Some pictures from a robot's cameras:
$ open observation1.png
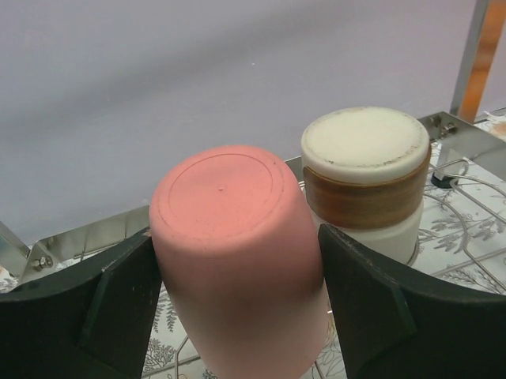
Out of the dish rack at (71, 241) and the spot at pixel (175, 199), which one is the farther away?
the dish rack at (71, 241)
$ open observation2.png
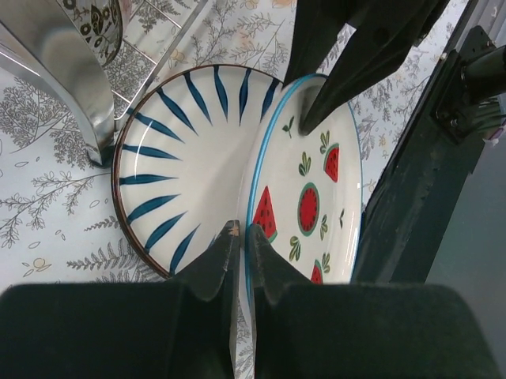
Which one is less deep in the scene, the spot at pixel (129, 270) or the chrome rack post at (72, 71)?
the chrome rack post at (72, 71)
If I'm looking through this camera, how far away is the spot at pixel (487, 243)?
0.461 m
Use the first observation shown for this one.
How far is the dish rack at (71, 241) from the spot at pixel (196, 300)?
0.202 m
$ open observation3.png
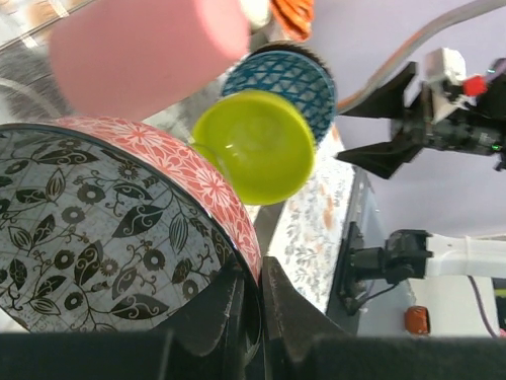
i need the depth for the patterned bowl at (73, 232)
0.162 m
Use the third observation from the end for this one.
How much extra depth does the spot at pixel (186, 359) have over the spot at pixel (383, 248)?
0.060 m
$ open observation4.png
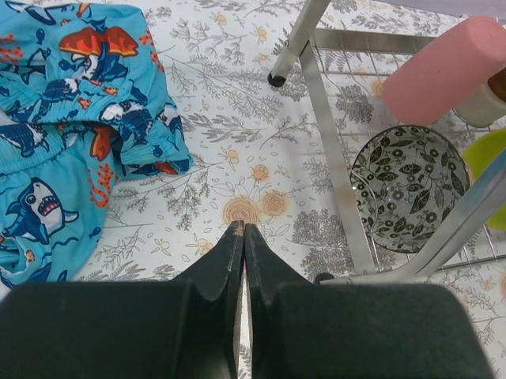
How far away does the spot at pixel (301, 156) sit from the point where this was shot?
0.378 m
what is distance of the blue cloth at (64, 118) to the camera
0.258 m
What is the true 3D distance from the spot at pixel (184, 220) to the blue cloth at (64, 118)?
0.142 m
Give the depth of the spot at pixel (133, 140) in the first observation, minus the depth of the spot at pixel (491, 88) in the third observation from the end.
-0.085 m
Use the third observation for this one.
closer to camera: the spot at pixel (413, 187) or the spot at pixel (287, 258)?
the spot at pixel (287, 258)
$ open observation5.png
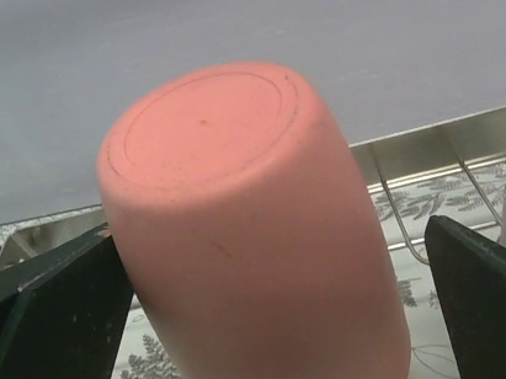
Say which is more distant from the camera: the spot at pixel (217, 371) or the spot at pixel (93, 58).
the spot at pixel (93, 58)
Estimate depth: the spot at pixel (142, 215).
0.097 m
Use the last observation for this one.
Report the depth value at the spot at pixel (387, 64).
0.308 m
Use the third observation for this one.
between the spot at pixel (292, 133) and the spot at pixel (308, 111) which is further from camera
the spot at pixel (308, 111)
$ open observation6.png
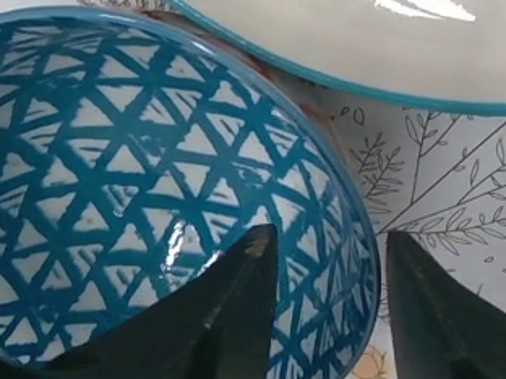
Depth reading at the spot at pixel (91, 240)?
0.199 m
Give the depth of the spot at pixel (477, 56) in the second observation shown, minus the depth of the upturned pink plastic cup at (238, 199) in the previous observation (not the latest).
0.381 m
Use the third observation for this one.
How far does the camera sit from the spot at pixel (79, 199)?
0.157 m
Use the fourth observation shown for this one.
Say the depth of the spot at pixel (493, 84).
0.350 m
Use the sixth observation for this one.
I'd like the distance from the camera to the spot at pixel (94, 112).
0.183 m
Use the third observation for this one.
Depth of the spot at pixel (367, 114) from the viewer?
0.564 m
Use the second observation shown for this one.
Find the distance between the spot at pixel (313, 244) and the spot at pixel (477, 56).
0.451 m
